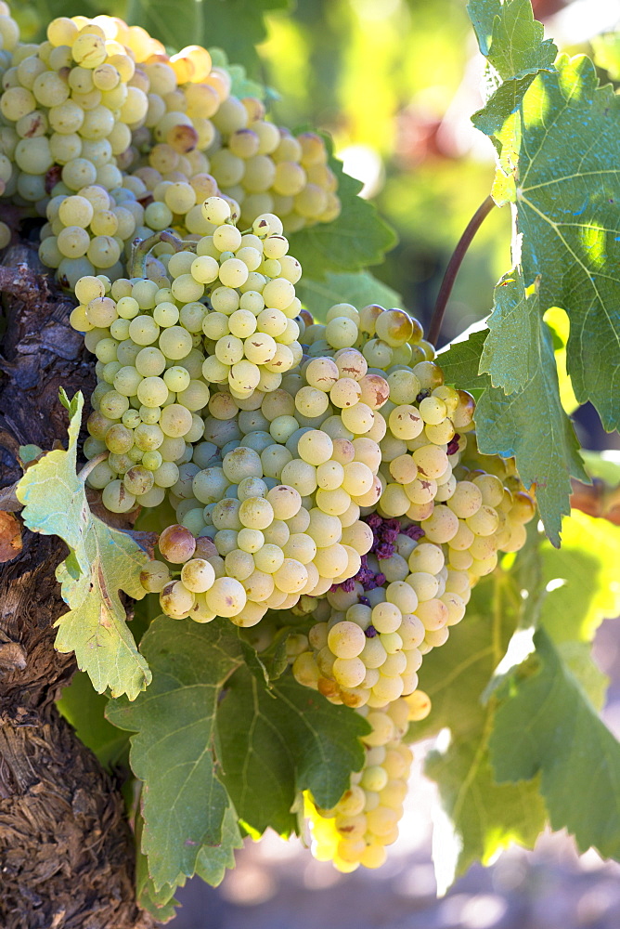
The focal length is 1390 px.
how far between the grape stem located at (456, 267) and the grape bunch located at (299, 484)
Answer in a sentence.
Measured point to point, the grape stem located at (456, 267) and the grape bunch located at (299, 484) are 14.7 centimetres apart.

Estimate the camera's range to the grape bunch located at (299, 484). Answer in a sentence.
Looking through the camera, the grape bunch located at (299, 484) is about 49.8 centimetres away.

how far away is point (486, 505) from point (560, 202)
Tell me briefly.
From point (560, 202) to point (486, 505) it is 12.7 centimetres.

